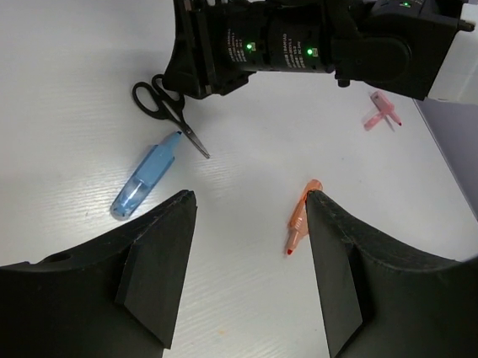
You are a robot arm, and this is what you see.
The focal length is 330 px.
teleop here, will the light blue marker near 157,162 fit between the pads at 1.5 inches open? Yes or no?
yes

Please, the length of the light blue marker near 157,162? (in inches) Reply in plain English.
Somewhere around 4.5 inches.

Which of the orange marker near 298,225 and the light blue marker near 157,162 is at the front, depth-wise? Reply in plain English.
The light blue marker, by the look of it.

